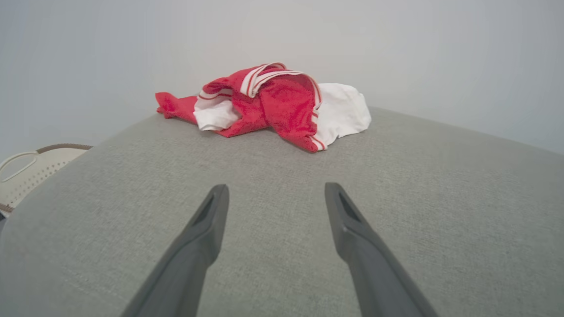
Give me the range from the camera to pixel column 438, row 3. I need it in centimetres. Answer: approximately 52 cm
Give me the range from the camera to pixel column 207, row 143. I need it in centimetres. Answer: approximately 34 cm
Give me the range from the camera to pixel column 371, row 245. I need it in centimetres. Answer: approximately 7 cm
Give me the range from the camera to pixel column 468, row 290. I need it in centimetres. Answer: approximately 20 cm
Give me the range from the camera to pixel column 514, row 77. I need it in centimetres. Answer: approximately 56 cm
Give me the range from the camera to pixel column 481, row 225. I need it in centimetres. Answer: approximately 25 cm
